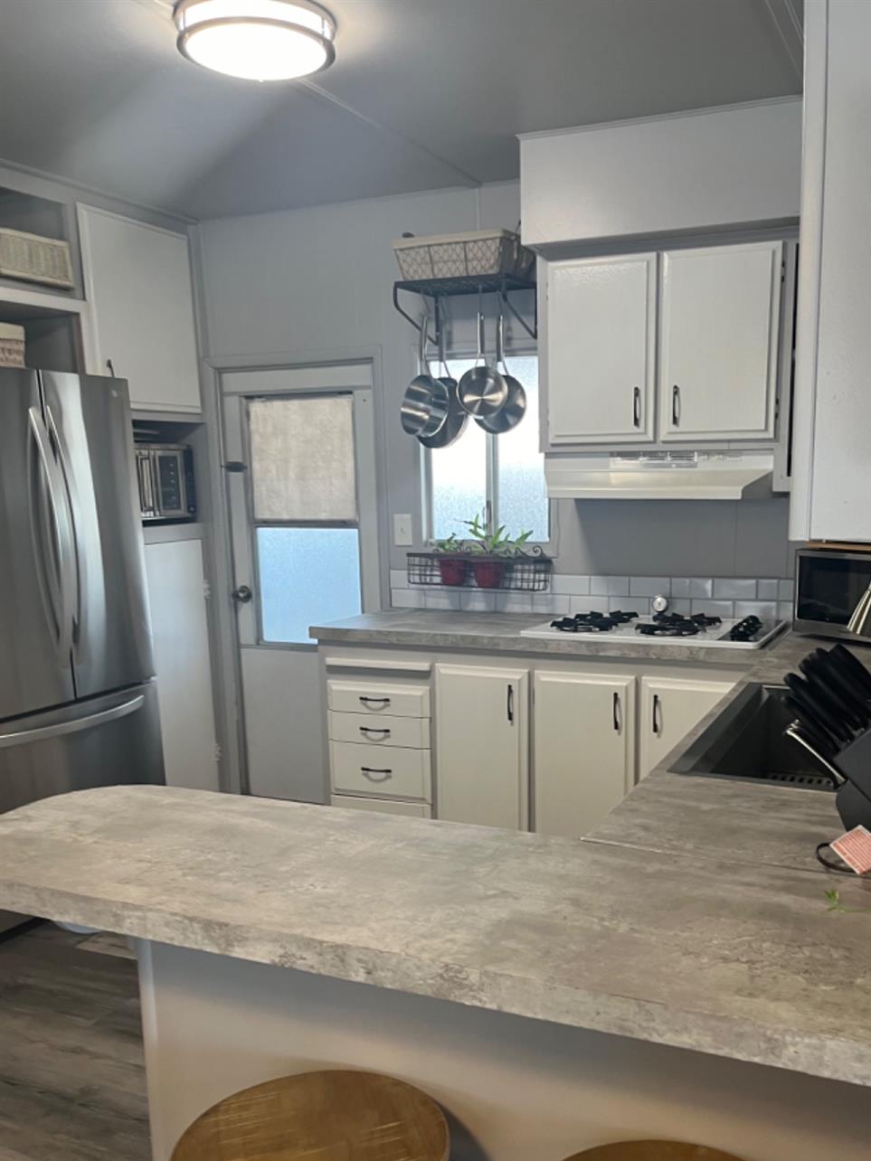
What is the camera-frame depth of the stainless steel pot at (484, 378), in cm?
366.0
